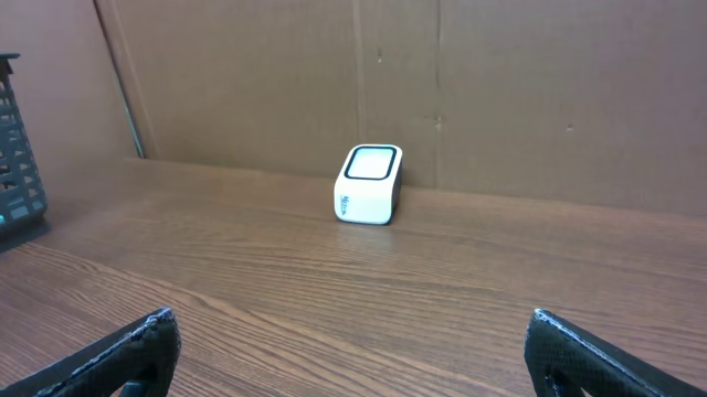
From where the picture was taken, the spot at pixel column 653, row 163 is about 19.5 inches away.
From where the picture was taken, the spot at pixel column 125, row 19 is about 34.7 inches away.
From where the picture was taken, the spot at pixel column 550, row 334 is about 3.3 inches away.
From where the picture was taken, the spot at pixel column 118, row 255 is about 20.2 inches away.
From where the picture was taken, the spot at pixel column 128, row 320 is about 15.1 inches away.
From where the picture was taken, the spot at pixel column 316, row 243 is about 19.8 inches away.
